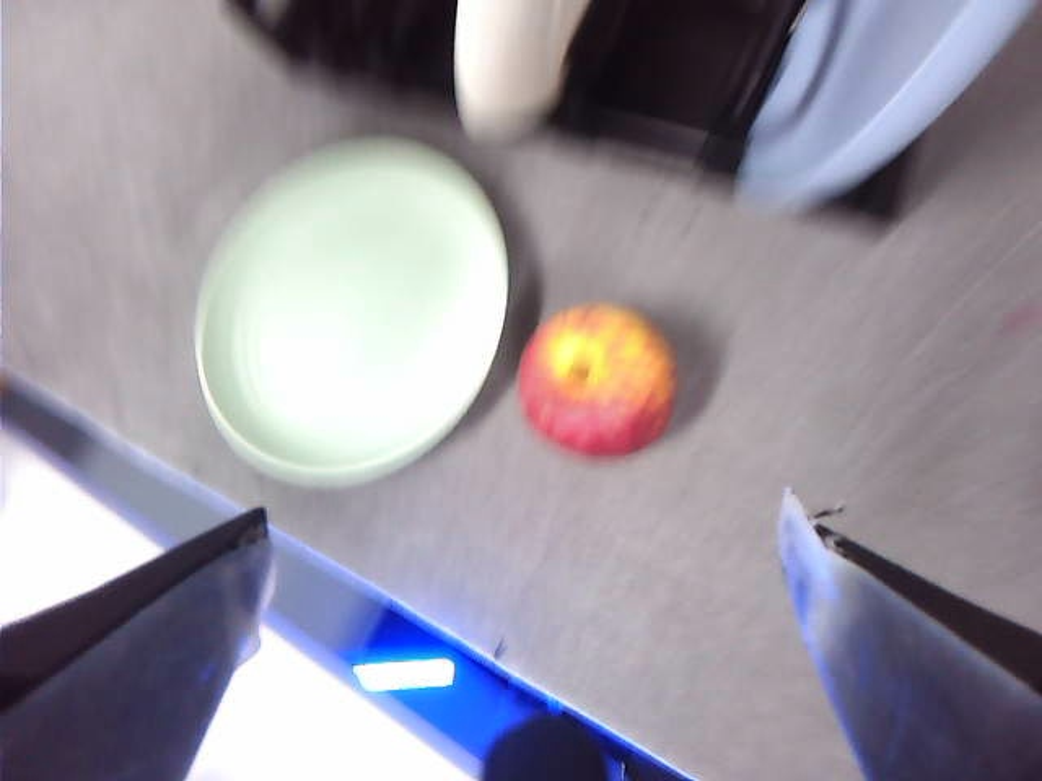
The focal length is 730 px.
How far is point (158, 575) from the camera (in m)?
0.097
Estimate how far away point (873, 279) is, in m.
0.364
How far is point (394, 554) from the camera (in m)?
0.405
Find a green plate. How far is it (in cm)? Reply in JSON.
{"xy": [352, 296], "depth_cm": 45.5}
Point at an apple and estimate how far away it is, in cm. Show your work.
Location: (598, 366)
Endpoints: (520, 379), (674, 379)
Size in pixels = 674 - 520 = 154 px
Real size: about 7.2 cm
Depth = focal length * real size / size in pixels = 730 * 7.2 / 154 = 34.1 cm
